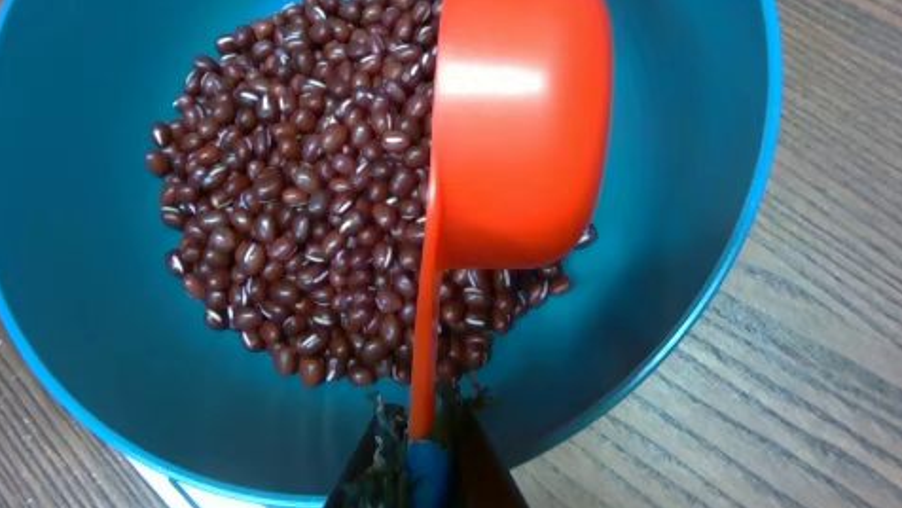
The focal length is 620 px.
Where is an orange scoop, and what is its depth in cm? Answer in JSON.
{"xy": [520, 118], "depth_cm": 9.7}
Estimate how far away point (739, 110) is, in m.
0.117
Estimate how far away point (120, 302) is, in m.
0.150
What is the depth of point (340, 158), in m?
0.164
